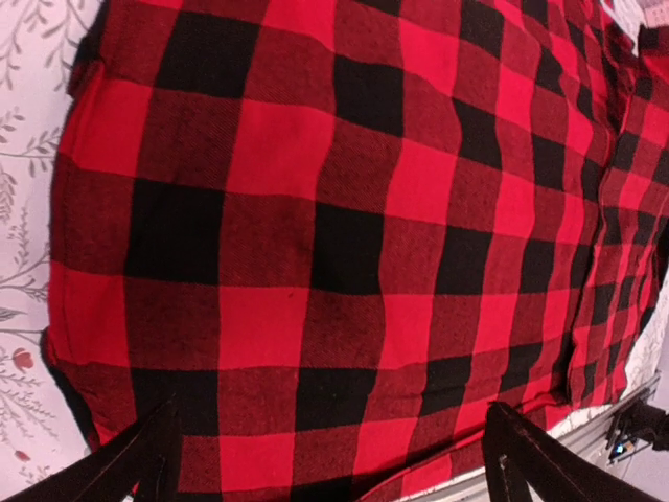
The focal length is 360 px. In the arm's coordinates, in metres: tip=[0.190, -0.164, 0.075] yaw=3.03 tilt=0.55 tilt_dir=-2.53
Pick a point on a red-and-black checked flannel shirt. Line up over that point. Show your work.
Red-and-black checked flannel shirt: pixel (351, 222)
Where the gripper would land: (269, 349)
Error right in the picture ~ 0.040 m
Error up in the picture ~ 0.057 m
Picture right, in the arm's axes = (cos(yaw), sin(yaw)) = (cos(3.03), sin(3.03)) = (-0.994, 0.111)
Picture up, in the arm's axes = (-sin(yaw), cos(yaw)) = (-0.111, -0.994)
Move = error right * picture right + error up * picture up = 0.040 * (-0.994, 0.111) + 0.057 * (-0.111, -0.994) = (-0.046, -0.052) m
Goal = tip + move = (0.190, -0.164) + (-0.046, -0.052) = (0.144, -0.216) m
Length of the move = sqrt((-0.046)**2 + (-0.052)**2) = 0.069 m
Lined up before moving (within 0.02 m)? 0.069 >= 0.02, so no
